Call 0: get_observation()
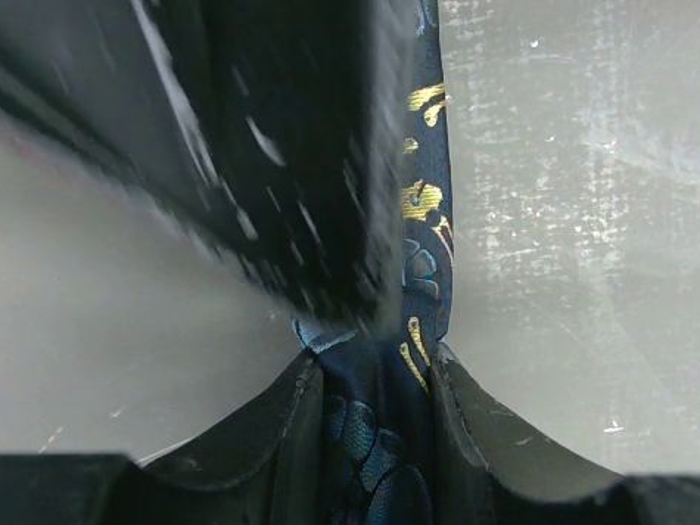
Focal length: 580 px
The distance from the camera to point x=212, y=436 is 9 centimetres.
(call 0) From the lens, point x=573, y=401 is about 15 centimetres away.
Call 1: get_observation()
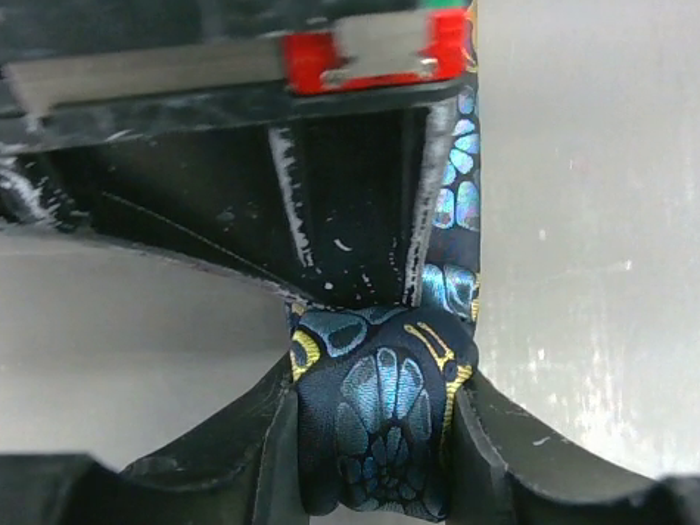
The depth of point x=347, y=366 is 12 centimetres.
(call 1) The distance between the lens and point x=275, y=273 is 12 centimetres.
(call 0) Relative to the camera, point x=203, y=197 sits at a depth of 8 centimetres.
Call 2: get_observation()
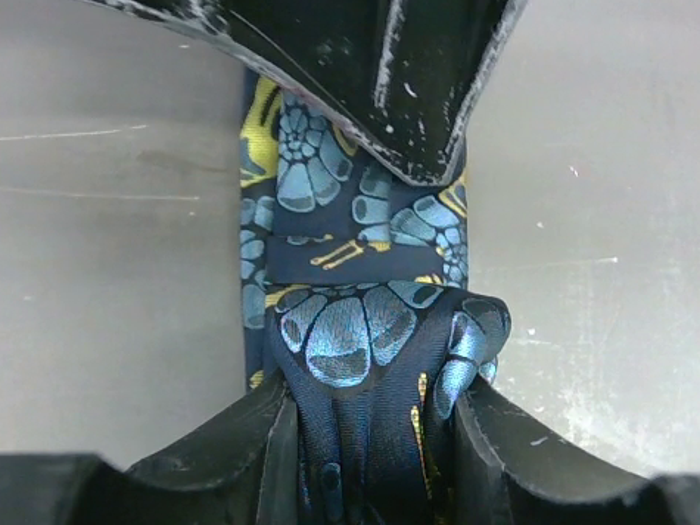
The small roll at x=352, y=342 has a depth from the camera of 11 centimetres.
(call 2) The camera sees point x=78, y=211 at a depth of 17 centimetres.
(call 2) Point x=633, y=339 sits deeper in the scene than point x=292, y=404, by 6 centimetres.
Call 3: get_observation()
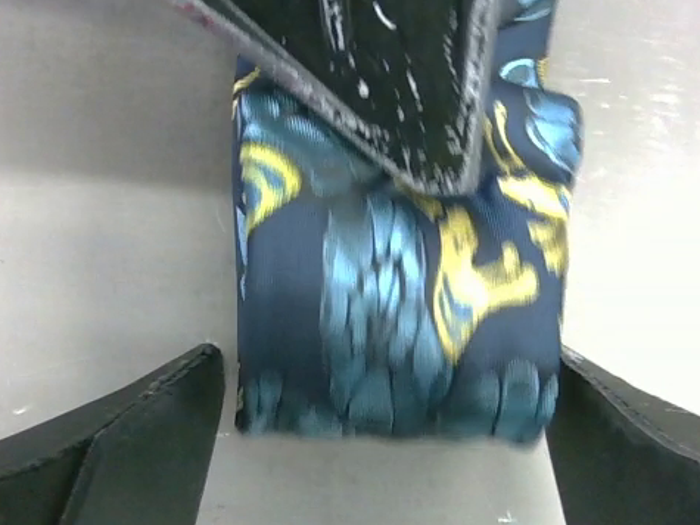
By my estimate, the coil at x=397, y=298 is 10 centimetres from the camera.
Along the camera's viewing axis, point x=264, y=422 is 11 centimetres out.
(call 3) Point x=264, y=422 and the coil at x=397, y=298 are 3 centimetres apart.
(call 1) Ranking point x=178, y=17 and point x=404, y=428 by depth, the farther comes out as point x=404, y=428.
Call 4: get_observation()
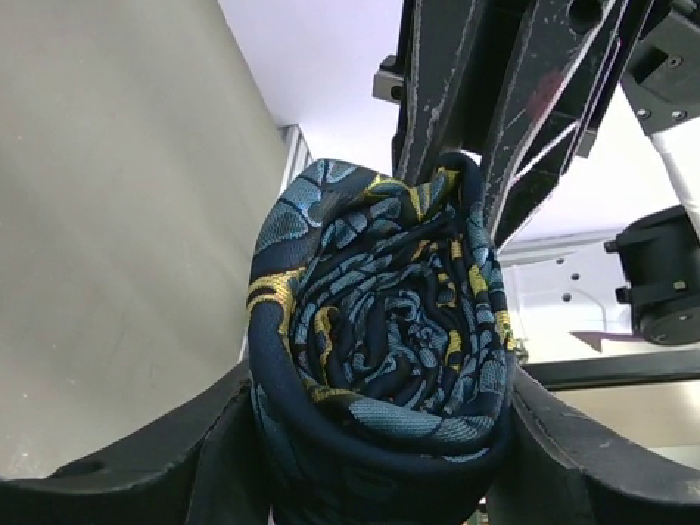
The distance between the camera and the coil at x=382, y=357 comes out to 10 centimetres.
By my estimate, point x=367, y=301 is 11 centimetres from the camera.
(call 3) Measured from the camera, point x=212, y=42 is 15 centimetres away.
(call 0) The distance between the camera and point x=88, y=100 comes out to 7 centimetres.
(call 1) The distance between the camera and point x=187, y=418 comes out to 15 centimetres.
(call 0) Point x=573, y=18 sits 13 centimetres from the camera.
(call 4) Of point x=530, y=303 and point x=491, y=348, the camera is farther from point x=530, y=303.
